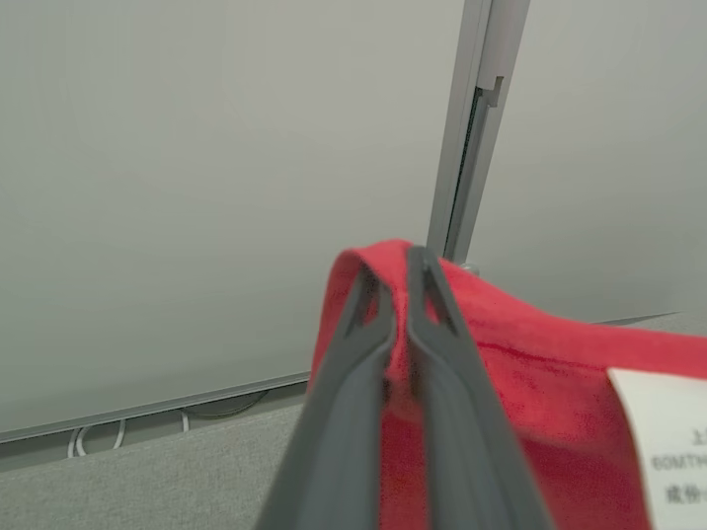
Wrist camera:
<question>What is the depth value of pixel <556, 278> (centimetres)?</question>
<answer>66.6 centimetres</answer>
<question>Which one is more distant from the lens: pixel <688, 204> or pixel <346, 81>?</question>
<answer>Pixel <688, 204></answer>
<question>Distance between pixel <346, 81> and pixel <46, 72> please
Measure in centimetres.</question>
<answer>23.6 centimetres</answer>
